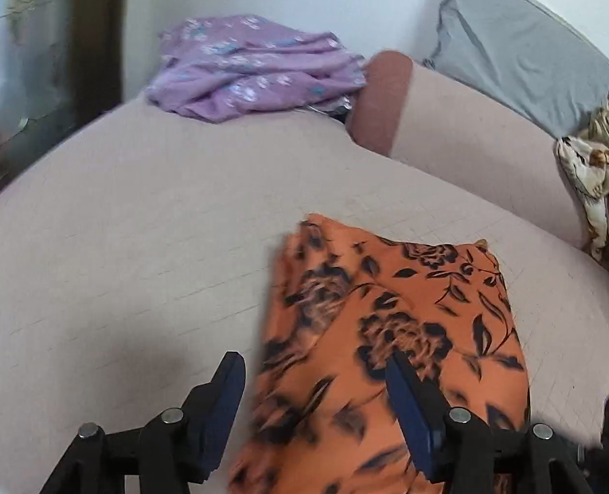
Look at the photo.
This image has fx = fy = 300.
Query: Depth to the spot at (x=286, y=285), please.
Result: Approx. 242 millimeters.
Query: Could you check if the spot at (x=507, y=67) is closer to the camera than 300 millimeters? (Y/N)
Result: N.
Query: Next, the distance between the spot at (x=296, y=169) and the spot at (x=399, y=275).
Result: Approx. 241 millimeters.
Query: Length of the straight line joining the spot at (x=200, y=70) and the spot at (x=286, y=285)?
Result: Approx. 517 millimeters.
